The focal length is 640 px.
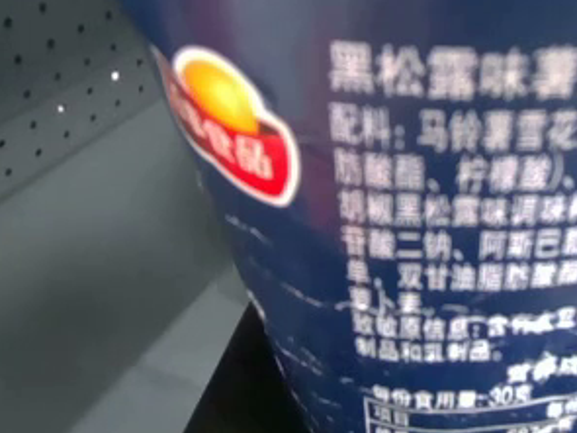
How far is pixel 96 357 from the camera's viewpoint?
15.25 inches

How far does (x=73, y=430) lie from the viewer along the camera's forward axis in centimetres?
35.4

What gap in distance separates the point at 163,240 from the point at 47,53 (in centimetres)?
14.1

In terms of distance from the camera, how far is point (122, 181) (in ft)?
1.642

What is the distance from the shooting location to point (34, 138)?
47.0cm

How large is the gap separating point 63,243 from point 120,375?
0.109m

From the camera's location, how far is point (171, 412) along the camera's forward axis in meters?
0.366

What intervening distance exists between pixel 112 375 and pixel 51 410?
0.034 meters

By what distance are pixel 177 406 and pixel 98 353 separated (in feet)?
0.186

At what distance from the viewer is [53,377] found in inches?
14.76

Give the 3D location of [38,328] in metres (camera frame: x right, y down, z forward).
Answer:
(-0.142, 0.064, 0.397)

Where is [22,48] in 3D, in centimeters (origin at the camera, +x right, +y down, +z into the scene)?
(-16.2, -10.4, 43.1)

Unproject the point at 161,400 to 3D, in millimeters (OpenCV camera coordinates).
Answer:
(-69, 101, 371)

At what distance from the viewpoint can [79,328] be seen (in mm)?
401

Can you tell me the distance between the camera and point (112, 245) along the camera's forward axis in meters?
0.453

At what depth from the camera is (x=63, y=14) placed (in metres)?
0.451
